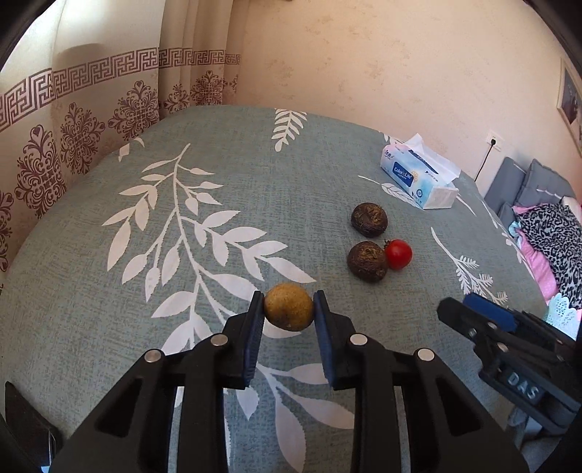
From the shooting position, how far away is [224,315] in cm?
14.7

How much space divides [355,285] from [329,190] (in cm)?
13.3

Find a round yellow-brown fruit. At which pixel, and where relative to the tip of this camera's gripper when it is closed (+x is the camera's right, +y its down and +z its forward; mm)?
(288, 306), offset (0, -1, -21)

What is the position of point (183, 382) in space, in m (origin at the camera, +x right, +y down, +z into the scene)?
(-0.037, 0.050, 0.061)

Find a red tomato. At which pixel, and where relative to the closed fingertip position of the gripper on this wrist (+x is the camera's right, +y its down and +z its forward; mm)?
(398,254), offset (104, -22, 62)

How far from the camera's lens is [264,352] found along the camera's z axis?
0.440 feet

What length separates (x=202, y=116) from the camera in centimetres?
37.0

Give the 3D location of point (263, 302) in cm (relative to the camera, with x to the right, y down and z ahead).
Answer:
(-1.3, 3.3, 11.5)

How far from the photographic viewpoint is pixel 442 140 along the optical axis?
93.7 cm

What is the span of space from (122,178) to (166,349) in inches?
8.53

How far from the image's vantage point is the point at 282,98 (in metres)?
0.888

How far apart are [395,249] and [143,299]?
22.0cm

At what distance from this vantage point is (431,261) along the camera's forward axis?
0.221m

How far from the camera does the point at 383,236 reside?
235mm

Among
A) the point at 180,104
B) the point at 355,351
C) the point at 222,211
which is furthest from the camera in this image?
the point at 180,104

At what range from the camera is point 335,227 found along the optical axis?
0.753 feet

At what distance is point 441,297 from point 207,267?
0.226m

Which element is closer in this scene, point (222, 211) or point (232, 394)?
point (232, 394)
